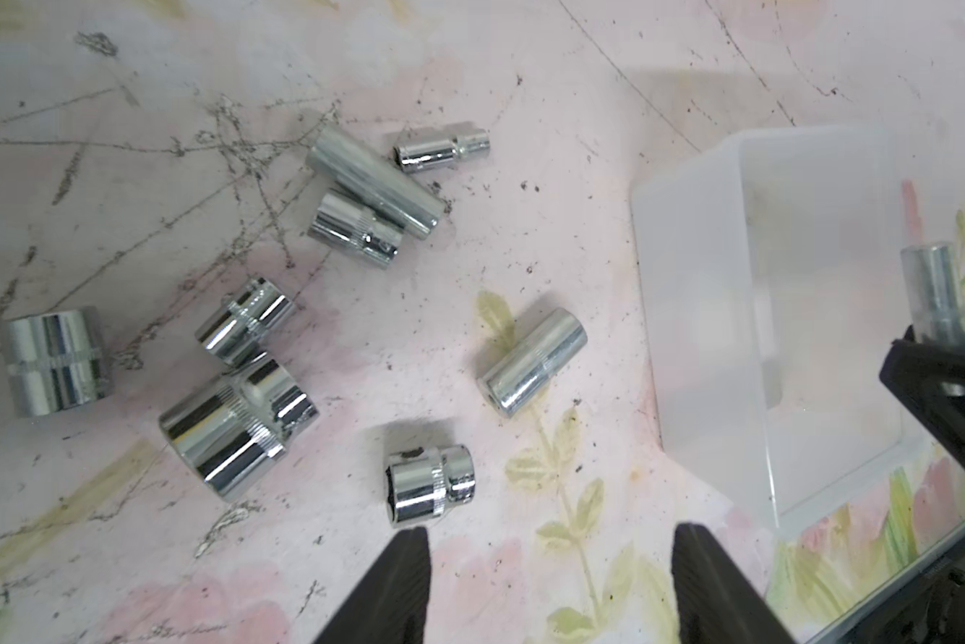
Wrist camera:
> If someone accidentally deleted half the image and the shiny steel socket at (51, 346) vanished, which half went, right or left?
left
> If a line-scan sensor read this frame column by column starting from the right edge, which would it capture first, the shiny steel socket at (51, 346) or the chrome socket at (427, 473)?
the chrome socket
